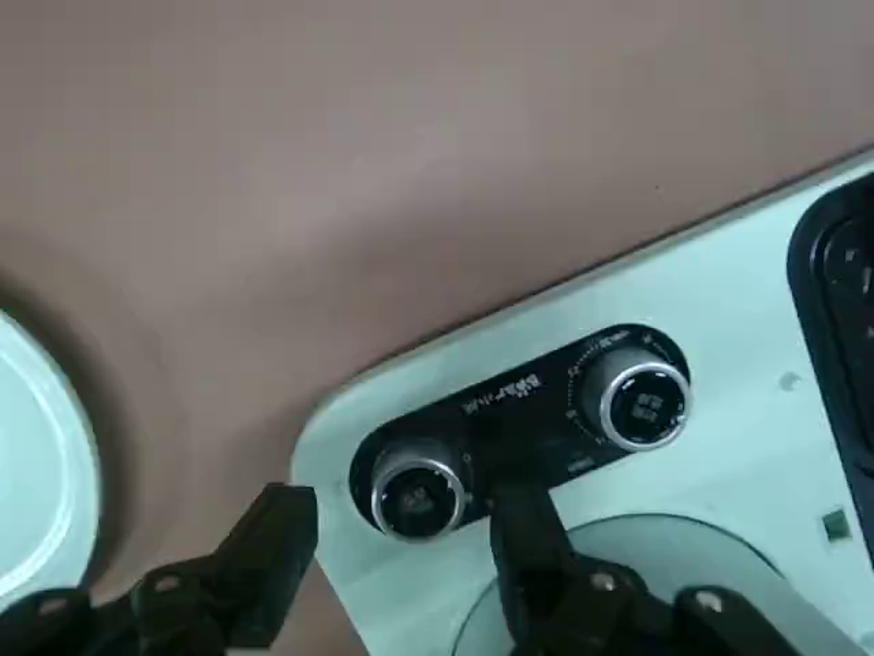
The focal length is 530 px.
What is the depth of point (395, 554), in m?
0.194
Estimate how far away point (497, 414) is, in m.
0.185
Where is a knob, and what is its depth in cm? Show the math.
Location: (635, 392)
Opposite edges: (590, 369), (680, 429)
Apparent size = √((680 − 590)² + (429 − 369)²) = 108 px
True size ≈ 3.4 cm
Distance = focal length × true size ÷ apparent size = 530 × 3.4 ÷ 108 = 16.7 cm
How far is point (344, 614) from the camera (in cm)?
26.7
